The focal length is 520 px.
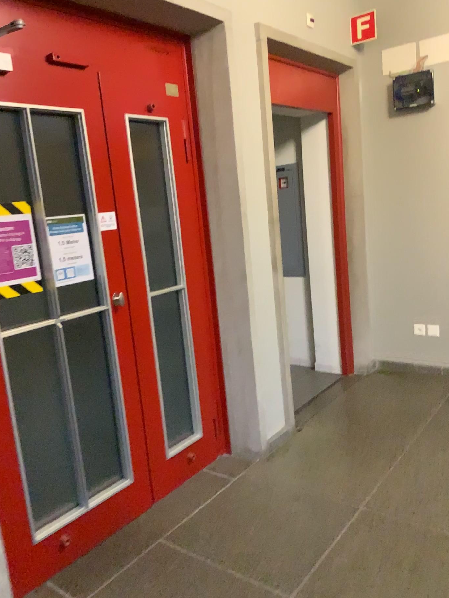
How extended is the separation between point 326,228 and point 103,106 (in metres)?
2.30

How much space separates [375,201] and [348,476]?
90.3 inches

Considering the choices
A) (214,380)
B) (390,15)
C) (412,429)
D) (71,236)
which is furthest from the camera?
(390,15)

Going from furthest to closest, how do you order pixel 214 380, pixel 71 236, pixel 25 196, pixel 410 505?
pixel 25 196, pixel 214 380, pixel 410 505, pixel 71 236

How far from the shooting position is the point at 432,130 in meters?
3.81

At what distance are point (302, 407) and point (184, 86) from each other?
90.8 inches

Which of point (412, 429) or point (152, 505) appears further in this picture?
point (412, 429)

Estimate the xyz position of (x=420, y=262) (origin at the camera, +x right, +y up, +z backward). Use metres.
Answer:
(1.53, 0.28, -4.06)

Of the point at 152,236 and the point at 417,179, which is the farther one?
the point at 417,179

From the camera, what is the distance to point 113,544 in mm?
2385

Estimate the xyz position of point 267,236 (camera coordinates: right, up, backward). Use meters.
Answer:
(0.26, 0.37, -3.08)

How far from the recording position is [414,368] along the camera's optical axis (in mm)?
4225

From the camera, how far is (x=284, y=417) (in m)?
3.31

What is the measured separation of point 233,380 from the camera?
3.02 meters

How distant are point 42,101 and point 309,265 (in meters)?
2.78

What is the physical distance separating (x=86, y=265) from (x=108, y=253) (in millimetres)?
126

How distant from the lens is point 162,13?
7.76 feet

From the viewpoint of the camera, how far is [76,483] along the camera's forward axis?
2.33 m

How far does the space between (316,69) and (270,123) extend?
61 centimetres

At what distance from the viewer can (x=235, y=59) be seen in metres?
2.75

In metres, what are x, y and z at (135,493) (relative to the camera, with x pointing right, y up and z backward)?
(-0.44, -0.96, -2.59)

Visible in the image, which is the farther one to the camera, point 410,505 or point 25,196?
point 25,196

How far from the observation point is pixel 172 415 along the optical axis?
9.61 feet
